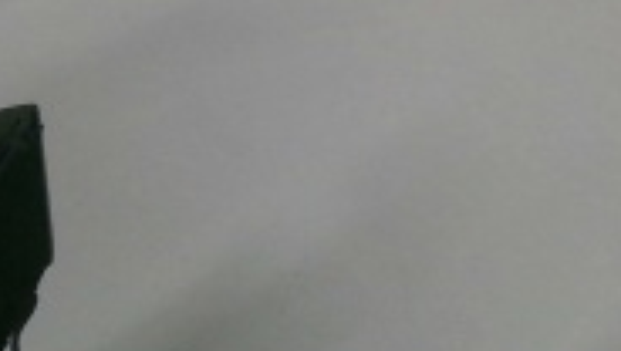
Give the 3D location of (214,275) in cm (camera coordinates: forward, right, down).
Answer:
(14.8, -1.9, 1.9)

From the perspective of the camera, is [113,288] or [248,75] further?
[248,75]

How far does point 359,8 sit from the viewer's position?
0.627 feet

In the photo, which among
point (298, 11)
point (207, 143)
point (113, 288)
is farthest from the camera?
point (298, 11)

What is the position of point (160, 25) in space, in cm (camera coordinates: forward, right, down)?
(18.1, -3.8, -3.8)

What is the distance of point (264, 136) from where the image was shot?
0.546 feet

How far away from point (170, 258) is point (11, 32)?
74 mm

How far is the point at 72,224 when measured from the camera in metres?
0.15

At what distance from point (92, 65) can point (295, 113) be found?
1.97 inches

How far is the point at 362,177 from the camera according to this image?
16.3 centimetres

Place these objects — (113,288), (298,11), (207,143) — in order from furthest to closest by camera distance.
(298,11) > (207,143) > (113,288)

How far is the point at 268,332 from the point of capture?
5.62 inches

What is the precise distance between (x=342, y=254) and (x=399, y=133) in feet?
0.11

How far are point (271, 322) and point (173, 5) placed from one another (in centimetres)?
8.7

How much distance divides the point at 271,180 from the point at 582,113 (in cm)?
7.8

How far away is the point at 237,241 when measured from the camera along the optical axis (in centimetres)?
15.2

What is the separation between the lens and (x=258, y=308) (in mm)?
145

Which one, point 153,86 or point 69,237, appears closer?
point 69,237

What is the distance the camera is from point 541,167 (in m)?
0.17

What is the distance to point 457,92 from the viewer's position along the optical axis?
0.587 ft

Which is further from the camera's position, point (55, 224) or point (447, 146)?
point (447, 146)

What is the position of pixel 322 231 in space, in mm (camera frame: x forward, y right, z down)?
(155, 2, 11)
